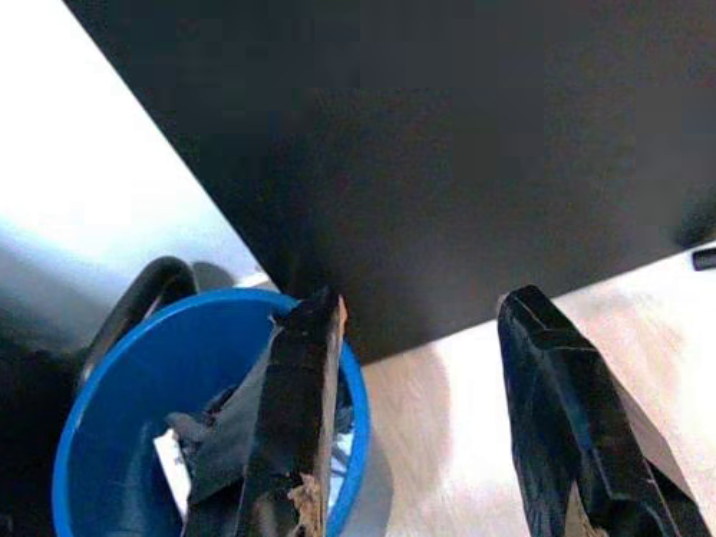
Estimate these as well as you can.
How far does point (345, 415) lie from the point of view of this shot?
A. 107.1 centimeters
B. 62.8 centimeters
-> B
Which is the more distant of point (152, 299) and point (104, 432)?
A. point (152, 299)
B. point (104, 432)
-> A
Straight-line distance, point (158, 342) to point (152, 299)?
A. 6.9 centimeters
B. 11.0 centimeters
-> B
